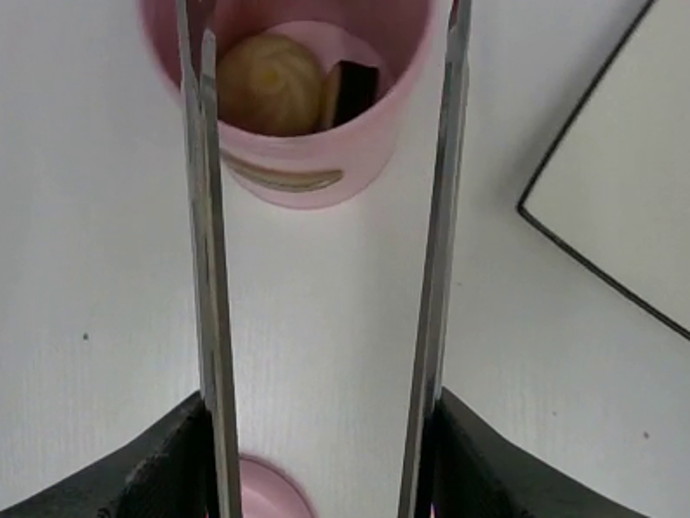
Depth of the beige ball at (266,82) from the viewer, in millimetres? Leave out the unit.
356
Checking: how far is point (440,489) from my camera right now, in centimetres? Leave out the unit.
12.5
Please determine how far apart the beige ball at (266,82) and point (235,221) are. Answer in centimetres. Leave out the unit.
7.8
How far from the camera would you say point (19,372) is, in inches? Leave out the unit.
14.8
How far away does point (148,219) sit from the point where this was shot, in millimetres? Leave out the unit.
385
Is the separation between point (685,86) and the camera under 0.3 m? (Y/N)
N
